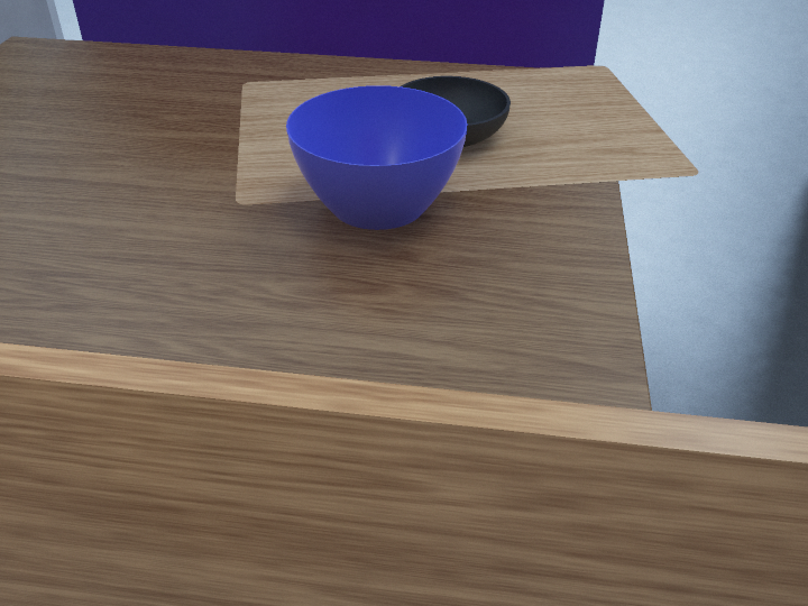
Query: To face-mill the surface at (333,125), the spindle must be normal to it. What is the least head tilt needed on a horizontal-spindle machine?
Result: 18 deg.
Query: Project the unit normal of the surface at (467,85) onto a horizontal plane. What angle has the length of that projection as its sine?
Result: 79 deg.
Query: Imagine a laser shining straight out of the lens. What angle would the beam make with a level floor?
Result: 38 deg.
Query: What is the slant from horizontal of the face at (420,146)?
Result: 64 deg.
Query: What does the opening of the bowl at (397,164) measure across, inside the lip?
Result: 0.202 meters.
